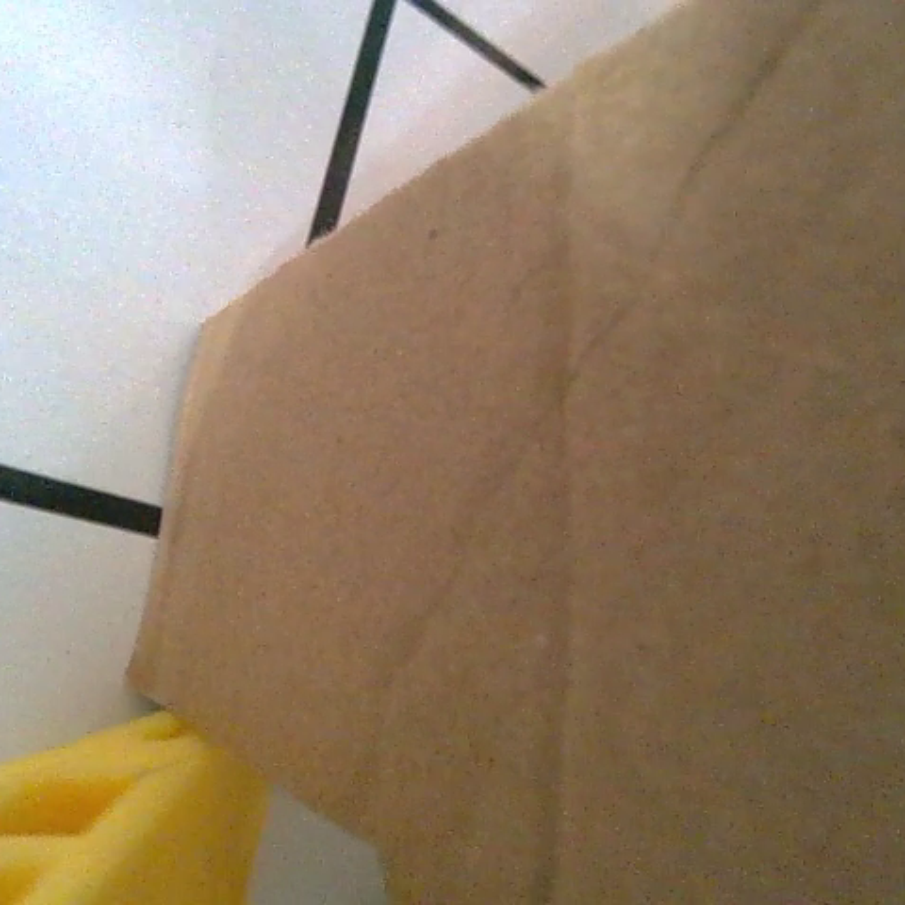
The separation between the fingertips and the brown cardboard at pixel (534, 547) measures 5 cm.
